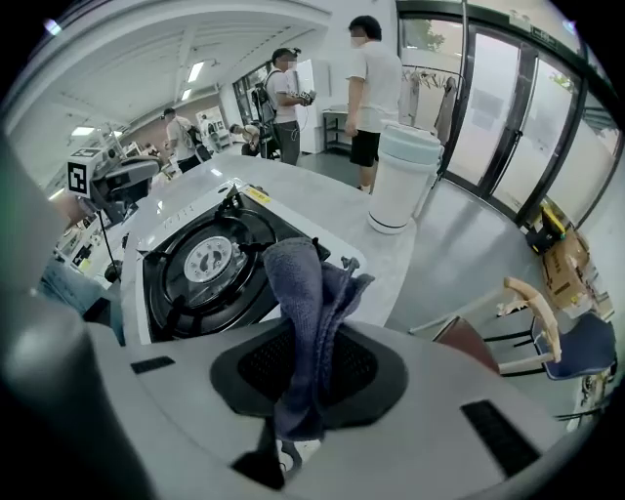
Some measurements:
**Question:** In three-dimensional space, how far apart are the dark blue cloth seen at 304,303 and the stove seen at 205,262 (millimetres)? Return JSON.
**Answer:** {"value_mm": 148}

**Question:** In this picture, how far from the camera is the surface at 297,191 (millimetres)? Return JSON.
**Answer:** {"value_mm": 382}

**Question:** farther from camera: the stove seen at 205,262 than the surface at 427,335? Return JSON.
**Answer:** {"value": false}

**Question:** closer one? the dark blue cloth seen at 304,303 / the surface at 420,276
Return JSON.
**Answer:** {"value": "dark blue cloth seen at 304,303"}

